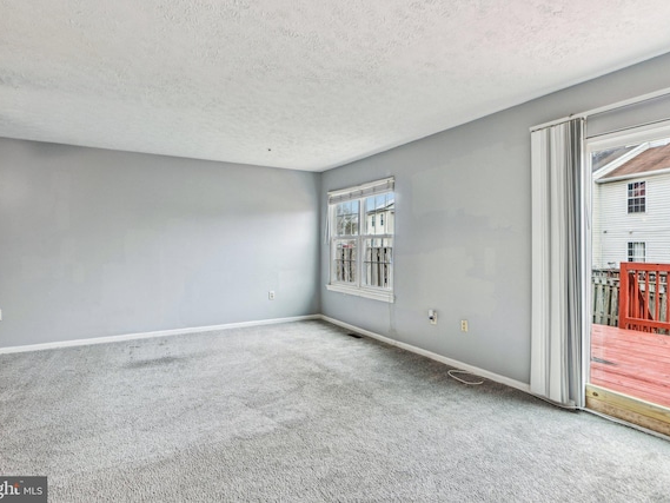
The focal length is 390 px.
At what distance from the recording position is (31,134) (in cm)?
436

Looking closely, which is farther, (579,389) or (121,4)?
(579,389)

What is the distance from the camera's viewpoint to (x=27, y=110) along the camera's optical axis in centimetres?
358

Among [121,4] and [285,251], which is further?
[285,251]

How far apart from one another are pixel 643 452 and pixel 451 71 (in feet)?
8.82

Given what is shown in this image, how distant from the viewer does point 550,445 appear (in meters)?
2.34

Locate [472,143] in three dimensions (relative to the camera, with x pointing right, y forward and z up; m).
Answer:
(1.33, 3.70, 1.05)

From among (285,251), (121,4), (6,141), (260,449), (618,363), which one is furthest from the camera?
(285,251)

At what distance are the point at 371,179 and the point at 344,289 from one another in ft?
5.47

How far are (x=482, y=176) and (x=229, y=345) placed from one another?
11.3 feet

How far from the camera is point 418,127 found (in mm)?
3991

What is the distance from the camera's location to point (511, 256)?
3321mm

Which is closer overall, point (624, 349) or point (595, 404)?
point (595, 404)

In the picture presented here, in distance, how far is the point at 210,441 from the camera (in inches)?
96.9

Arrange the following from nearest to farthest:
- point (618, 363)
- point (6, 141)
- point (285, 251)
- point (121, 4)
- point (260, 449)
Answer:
point (121, 4) < point (260, 449) < point (618, 363) < point (6, 141) < point (285, 251)

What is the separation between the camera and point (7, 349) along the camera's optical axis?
4476 mm

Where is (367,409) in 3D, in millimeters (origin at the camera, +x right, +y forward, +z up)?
(250, 2912, -1190)

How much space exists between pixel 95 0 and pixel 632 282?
17.2 feet

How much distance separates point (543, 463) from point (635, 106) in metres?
2.34

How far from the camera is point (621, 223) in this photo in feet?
11.8

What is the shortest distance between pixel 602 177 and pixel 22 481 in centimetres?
466

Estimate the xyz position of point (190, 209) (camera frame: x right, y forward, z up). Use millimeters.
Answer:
(-2025, 5452, 595)

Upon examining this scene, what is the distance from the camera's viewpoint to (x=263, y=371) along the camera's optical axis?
3.80 metres
